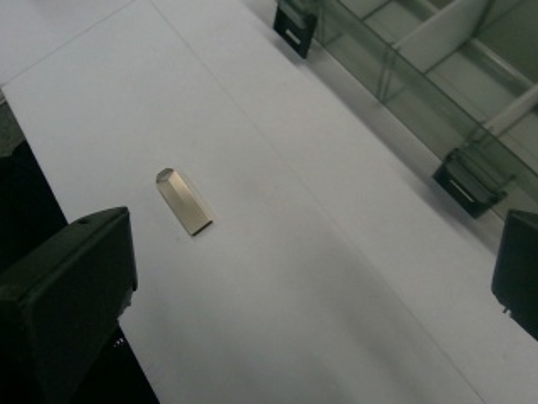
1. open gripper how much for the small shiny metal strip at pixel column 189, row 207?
1.3cm
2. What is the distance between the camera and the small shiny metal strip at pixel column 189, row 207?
18.2cm
